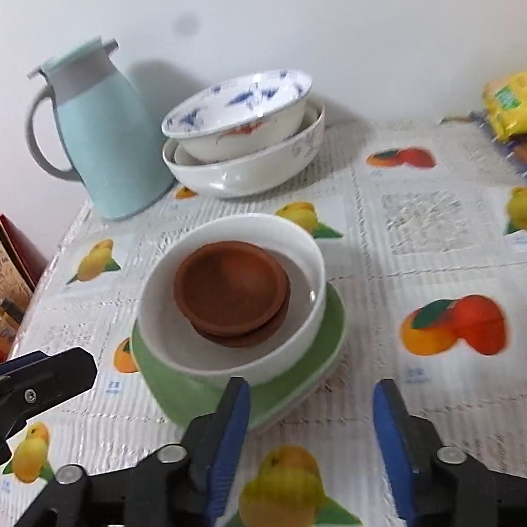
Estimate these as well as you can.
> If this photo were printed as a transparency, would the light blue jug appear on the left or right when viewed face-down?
right
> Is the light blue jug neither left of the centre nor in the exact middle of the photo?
no
